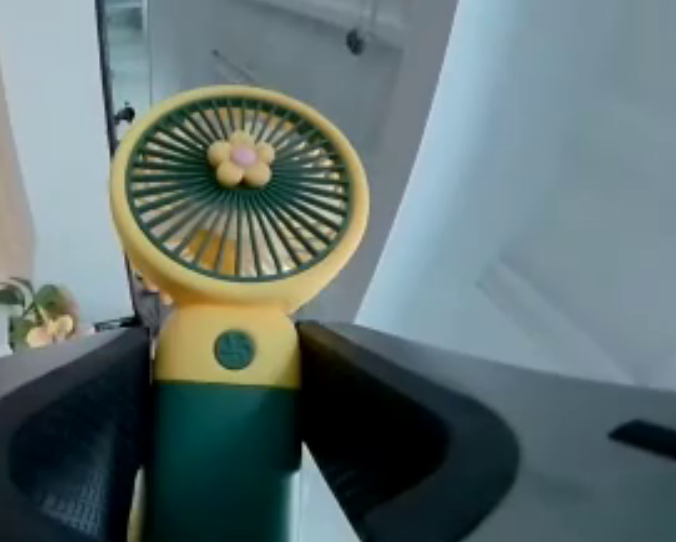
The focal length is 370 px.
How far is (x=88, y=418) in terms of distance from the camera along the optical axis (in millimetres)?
65

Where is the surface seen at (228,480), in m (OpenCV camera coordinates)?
(-0.023, 0.051, 0.088)

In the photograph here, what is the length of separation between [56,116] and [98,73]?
14.3cm

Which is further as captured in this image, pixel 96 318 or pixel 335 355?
pixel 96 318

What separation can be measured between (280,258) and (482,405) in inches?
2.40

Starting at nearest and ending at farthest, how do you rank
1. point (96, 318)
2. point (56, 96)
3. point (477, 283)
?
point (56, 96) < point (96, 318) < point (477, 283)

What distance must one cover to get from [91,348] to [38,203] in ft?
3.180

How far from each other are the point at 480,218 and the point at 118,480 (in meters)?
2.623

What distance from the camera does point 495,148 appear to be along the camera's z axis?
6.664 ft

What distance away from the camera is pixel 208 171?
100 mm

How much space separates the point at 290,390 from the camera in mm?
99

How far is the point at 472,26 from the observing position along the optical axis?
131.4 centimetres

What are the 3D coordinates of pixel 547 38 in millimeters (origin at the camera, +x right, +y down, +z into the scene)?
(1154, -1074, 1693)

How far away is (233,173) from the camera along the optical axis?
10.1 centimetres

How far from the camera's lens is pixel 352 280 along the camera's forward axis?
2227 millimetres

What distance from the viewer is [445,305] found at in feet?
10.535

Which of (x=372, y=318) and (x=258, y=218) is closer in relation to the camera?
(x=258, y=218)

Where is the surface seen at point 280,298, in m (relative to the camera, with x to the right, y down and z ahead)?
(-0.015, 0.008, 0.103)

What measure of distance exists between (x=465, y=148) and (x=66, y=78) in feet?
5.756

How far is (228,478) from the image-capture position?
8.8 cm

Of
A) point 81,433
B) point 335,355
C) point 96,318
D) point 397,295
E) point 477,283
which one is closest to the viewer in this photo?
point 81,433

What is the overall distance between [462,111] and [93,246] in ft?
5.174

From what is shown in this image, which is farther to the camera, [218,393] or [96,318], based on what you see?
[96,318]
